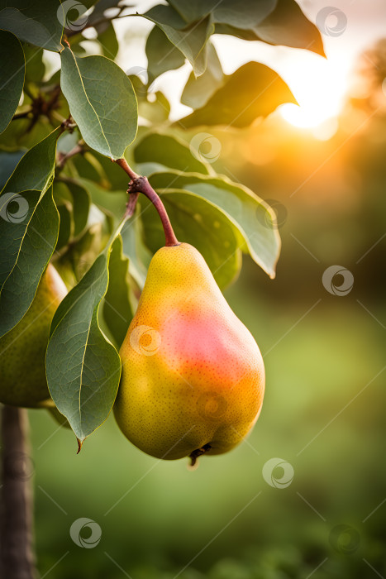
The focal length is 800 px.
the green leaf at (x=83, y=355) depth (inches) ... 14.0
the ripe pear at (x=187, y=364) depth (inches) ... 14.3
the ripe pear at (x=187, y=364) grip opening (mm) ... 65
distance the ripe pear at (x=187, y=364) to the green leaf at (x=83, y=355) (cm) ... 4.7
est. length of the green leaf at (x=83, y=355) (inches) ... 3.6
